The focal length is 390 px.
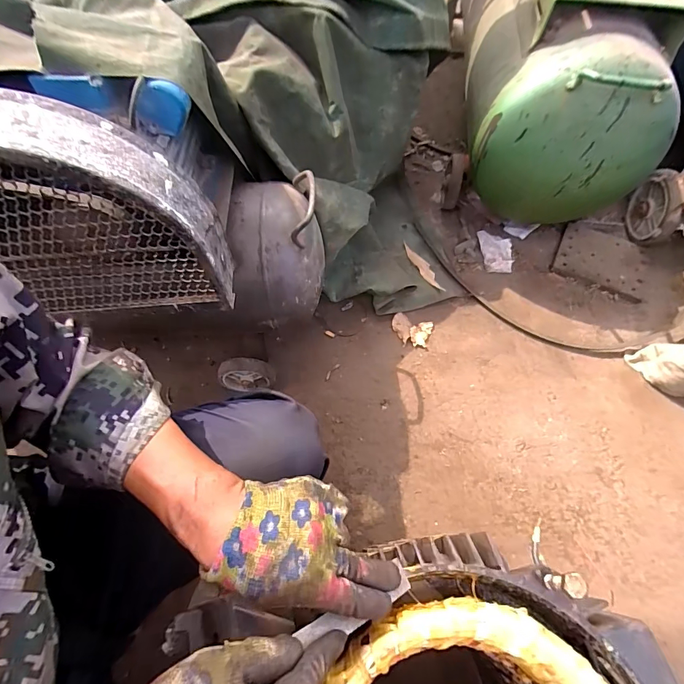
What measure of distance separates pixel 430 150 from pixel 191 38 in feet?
3.117

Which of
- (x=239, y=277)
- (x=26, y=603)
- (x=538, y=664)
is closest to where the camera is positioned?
(x=26, y=603)

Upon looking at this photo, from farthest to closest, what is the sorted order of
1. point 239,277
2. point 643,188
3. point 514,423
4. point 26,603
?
point 643,188
point 514,423
point 239,277
point 26,603

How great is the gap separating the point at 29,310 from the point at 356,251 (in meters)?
0.784

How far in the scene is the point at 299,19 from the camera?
2.166 feet

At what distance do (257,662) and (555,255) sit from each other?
109.6 centimetres

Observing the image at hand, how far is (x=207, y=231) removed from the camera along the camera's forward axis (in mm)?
471

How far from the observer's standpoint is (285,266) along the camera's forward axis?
63.5 cm

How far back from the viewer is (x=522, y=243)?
1083mm

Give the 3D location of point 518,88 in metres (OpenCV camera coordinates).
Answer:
(0.319, -0.459, 0.711)

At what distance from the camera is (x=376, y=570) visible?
32.9 centimetres

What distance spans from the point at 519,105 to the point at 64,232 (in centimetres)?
75.2

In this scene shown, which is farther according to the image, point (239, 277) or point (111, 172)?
point (239, 277)

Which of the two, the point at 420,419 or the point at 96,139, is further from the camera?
the point at 420,419

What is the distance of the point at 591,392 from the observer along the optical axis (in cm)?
87.4

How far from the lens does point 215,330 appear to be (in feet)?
2.413

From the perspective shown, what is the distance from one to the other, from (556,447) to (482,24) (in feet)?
3.093

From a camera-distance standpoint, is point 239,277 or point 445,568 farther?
point 239,277

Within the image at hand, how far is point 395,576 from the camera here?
33.9 cm

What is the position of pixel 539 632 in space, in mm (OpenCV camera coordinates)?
(163, 240, 325)

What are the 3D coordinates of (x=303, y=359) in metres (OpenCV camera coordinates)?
(-0.092, 0.041, 0.933)

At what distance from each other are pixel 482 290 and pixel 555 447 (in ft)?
1.344

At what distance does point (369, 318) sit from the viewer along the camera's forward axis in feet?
3.213
